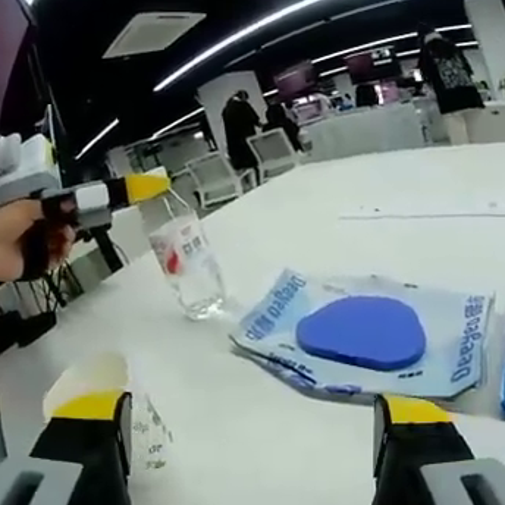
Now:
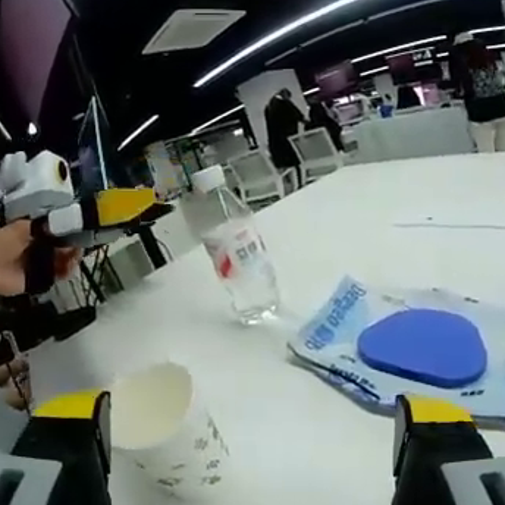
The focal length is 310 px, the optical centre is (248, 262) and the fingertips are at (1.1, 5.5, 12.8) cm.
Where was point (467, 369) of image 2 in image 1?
[404, 351]
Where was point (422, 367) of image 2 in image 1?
[358, 352]
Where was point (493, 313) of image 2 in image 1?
[433, 297]
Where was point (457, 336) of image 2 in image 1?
[395, 321]
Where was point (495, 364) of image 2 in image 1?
[434, 346]
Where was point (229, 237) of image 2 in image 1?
[175, 234]
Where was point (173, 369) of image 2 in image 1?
[112, 357]
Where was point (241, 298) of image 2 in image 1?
[187, 293]
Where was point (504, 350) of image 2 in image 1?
[443, 331]
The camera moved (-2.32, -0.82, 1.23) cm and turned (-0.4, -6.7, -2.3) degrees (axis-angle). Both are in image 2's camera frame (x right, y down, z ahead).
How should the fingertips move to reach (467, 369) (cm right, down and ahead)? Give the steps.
Same point in image 1: (404, 351)
Lens distortion: too large to triangulate
Depth by eye: about 16.5 cm
Right of the camera: about 15.1 cm
Down from the camera: about 7.4 cm
Offset = (right, down, depth) - fingertips = (15.1, 7.4, 16.5) - (1.1, 5.5, 12.8) = (14.0, 1.9, 3.7) cm
Between the fingers? no
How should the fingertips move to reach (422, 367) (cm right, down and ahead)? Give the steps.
Same point in image 1: (358, 352)
Lens distortion: too large to triangulate
Depth by eye: about 18.8 cm
Right of the camera: about 12.4 cm
Down from the camera: about 7.6 cm
Offset = (right, down, depth) - fingertips = (12.4, 7.6, 18.8) - (1.1, 5.5, 12.8) = (11.3, 2.1, 6.0) cm
Between the fingers? no
